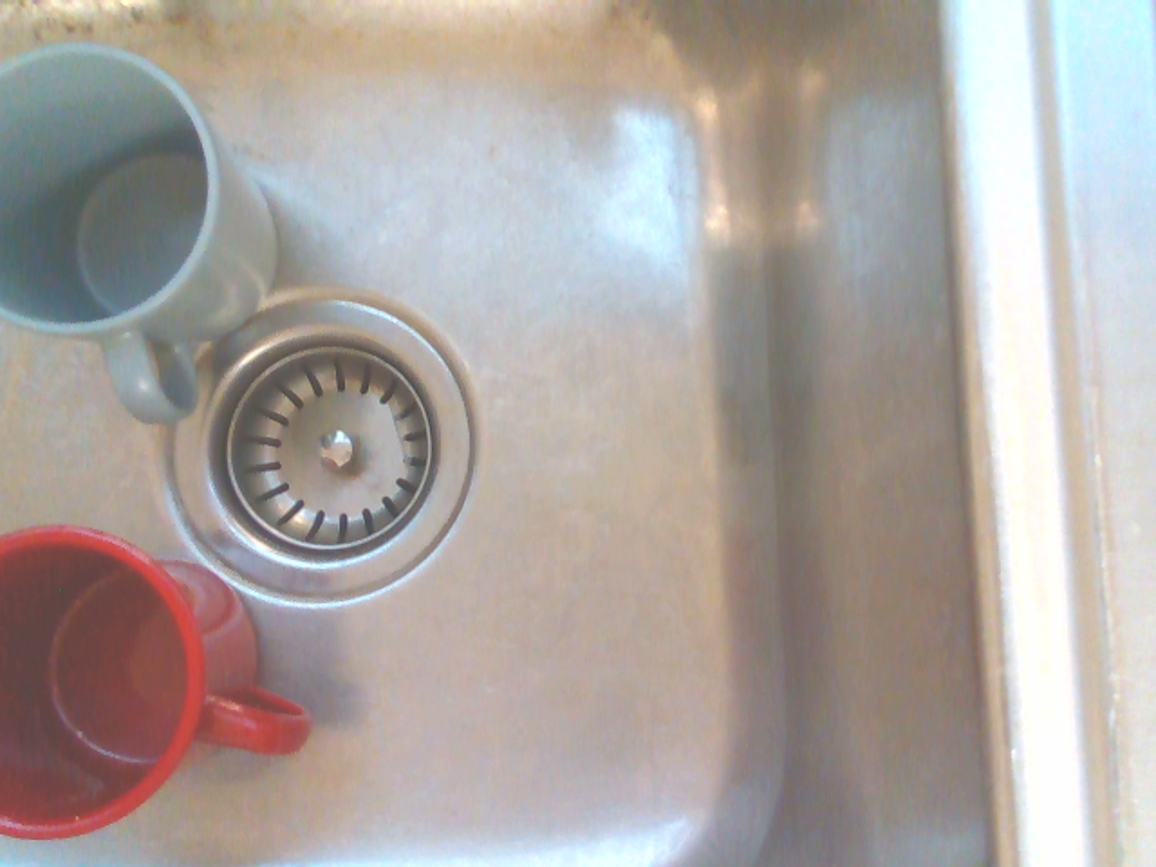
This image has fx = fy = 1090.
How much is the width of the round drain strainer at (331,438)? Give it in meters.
0.08
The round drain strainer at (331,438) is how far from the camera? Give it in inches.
16
